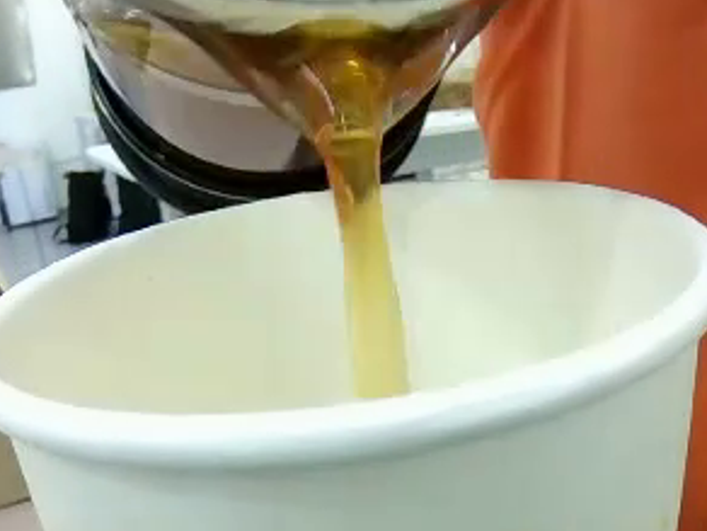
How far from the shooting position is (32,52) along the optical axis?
5801mm

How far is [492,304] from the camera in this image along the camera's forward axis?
0.131 meters

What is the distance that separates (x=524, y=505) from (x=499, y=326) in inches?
2.58

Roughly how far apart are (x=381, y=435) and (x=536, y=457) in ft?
0.043

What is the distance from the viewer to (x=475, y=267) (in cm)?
13.2

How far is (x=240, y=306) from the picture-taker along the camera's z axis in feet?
0.437

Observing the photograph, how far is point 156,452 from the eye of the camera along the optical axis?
62 millimetres

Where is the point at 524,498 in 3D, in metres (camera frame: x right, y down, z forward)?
(0.013, 0.018, 0.066)

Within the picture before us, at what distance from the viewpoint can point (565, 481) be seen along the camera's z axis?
0.067 metres

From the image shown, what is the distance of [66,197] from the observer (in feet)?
17.896

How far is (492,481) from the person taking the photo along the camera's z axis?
64 mm

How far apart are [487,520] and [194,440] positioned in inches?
0.91

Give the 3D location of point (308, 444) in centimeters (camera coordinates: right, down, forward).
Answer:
(-0.3, 1.2, 6.0)

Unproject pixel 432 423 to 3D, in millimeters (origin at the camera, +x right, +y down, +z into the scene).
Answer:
(6, 11, 61)

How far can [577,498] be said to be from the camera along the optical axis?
6.8 cm
